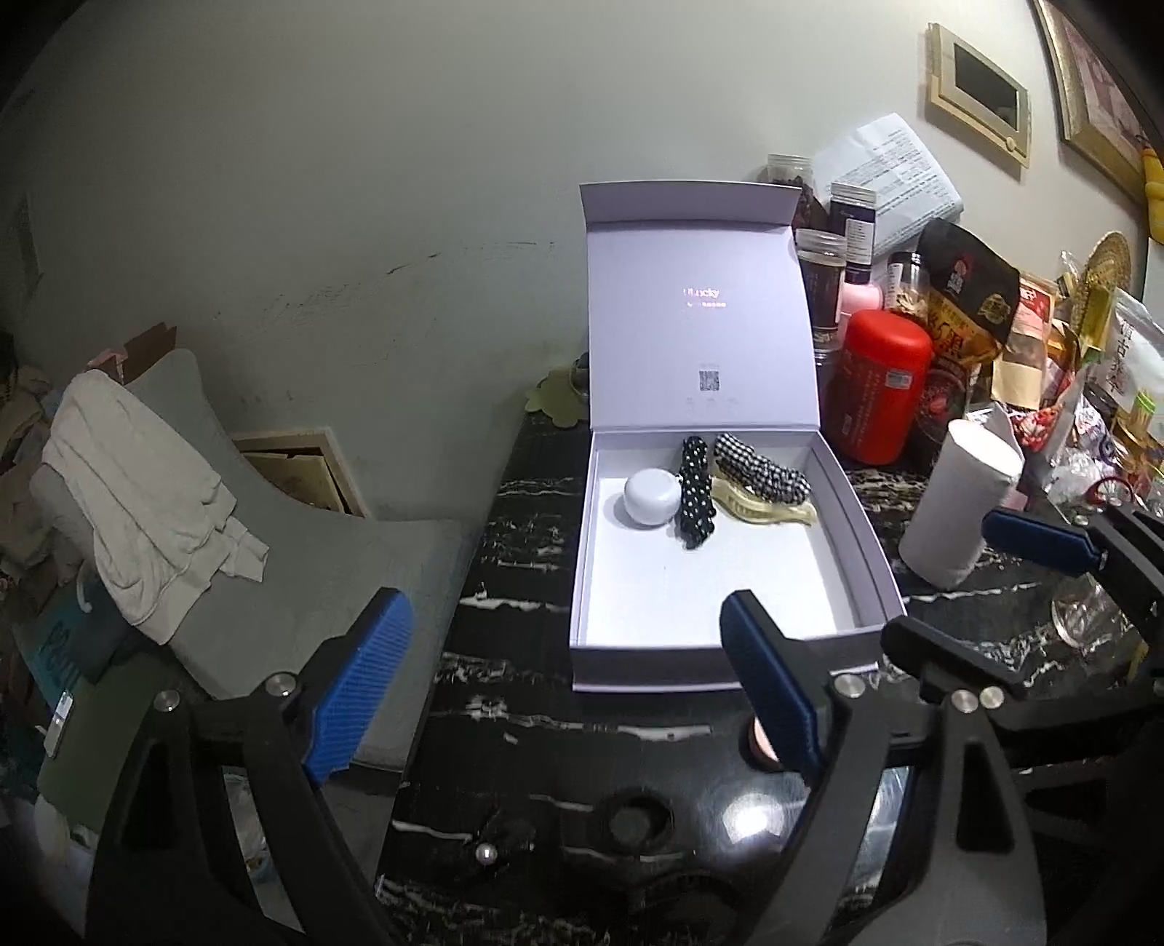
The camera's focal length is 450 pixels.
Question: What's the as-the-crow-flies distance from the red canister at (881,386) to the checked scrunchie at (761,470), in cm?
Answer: 16.8

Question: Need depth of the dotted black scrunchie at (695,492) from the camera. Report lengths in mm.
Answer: 371

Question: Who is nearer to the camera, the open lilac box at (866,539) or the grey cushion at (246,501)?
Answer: open lilac box

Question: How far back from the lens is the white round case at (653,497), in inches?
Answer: 14.4

